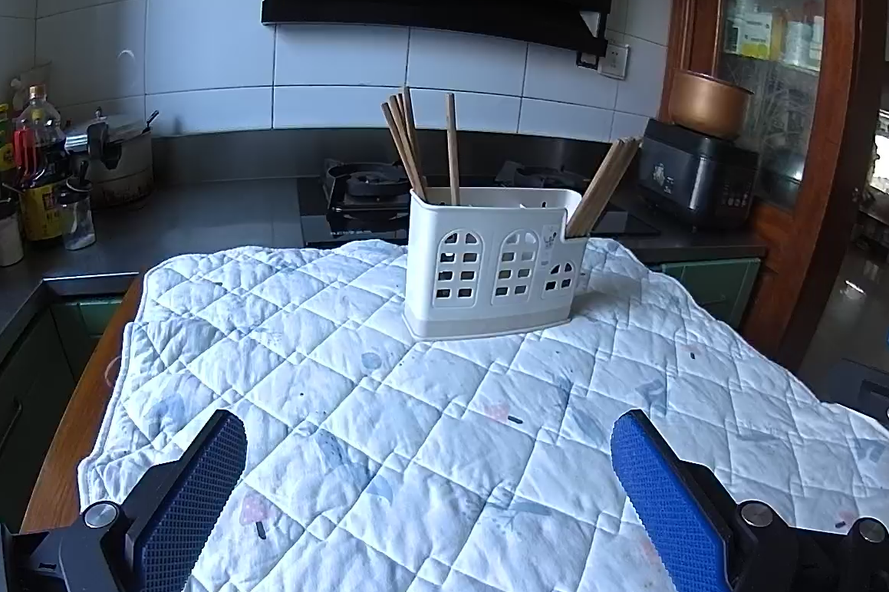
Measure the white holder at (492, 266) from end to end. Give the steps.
True span: about 15.9 cm
Endpoints: (495, 187), (495, 335)
Apparent span = 335 - 187 = 148 px
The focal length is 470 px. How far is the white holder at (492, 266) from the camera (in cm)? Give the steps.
Depth = focal length * true span / apparent span = 470 * 15.9 / 148 = 50.5 cm
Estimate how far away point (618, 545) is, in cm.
26.7
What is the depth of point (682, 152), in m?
1.006
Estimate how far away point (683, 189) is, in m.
1.017
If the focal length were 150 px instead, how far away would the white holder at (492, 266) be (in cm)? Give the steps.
Depth = focal length * true span / apparent span = 150 * 15.9 / 148 = 16.1 cm
